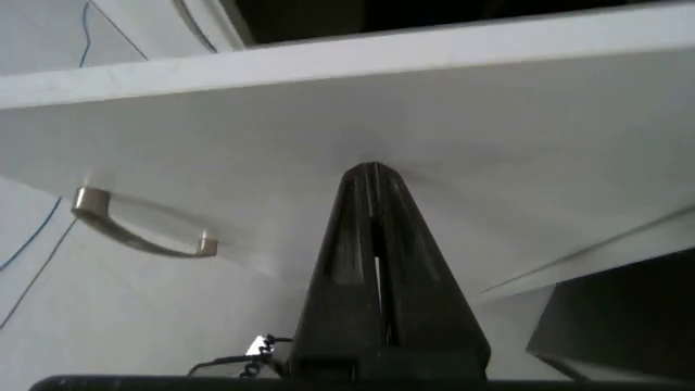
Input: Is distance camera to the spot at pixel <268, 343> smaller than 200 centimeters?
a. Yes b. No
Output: a
